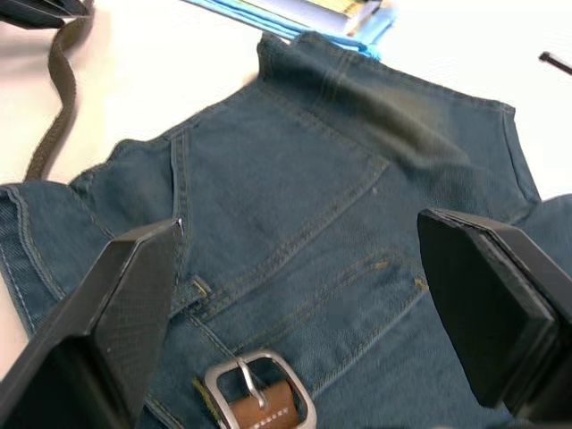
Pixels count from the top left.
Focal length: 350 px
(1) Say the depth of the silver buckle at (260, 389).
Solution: 16.5 cm
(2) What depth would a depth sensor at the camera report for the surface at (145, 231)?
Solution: 8.7 cm
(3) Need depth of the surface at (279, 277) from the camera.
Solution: 20.6 cm
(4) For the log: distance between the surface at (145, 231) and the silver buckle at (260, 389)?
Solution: 11.3 cm
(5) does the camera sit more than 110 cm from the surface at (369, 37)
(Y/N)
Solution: N
